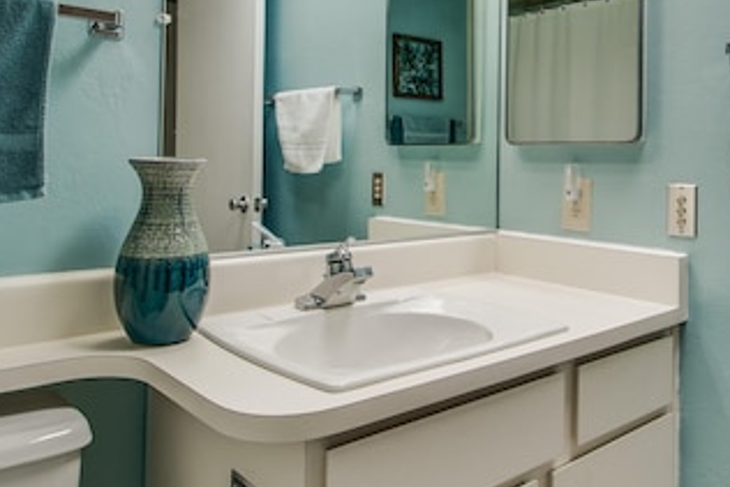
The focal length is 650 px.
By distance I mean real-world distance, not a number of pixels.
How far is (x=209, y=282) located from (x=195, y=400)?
0.96 ft

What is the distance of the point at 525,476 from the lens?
1.17 m

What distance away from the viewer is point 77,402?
1.31 metres

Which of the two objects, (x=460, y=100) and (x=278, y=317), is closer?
(x=278, y=317)

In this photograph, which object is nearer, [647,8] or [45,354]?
[45,354]

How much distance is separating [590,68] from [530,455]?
954 mm

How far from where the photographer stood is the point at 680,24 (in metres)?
1.36

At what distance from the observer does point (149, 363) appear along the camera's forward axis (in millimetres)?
1095

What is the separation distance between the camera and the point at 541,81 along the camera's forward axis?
169 cm

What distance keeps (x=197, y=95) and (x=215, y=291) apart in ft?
1.30

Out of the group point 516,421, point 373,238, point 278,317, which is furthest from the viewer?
point 373,238

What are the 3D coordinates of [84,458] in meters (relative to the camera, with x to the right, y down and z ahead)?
(-0.48, 0.37, 1.32)

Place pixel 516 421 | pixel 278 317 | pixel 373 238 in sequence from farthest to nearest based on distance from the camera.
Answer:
pixel 373 238 → pixel 278 317 → pixel 516 421

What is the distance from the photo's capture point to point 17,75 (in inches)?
43.6

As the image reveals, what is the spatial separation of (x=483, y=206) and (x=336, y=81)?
1.94ft

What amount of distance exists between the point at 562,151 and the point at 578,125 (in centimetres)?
9

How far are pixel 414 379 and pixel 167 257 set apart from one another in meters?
0.45

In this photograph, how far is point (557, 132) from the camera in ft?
5.45

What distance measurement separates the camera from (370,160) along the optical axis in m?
1.63

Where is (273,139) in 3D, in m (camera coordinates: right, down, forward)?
(-0.19, -0.24, 1.46)

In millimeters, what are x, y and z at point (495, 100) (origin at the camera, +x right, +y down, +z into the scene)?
(390, -427, 1837)

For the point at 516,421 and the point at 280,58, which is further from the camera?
the point at 280,58

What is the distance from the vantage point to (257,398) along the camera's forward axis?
36.5 inches
